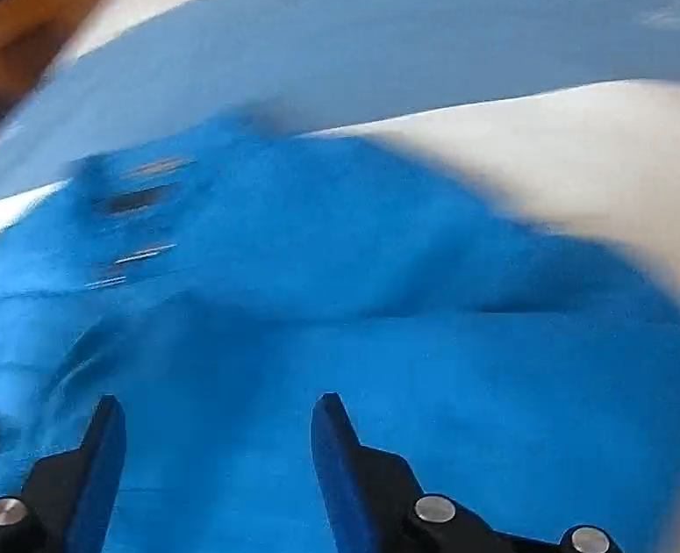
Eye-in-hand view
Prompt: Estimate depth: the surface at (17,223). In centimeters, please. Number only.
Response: 39.9

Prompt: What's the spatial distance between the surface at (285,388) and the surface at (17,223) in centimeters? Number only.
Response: 31.6

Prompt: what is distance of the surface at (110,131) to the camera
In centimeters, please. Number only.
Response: 47.5

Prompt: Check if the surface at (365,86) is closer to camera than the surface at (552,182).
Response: no

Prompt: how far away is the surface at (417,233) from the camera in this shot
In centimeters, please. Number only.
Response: 24.6

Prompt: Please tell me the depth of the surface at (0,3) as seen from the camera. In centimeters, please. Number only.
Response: 193.3

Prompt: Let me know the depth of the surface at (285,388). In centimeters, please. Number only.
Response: 22.9

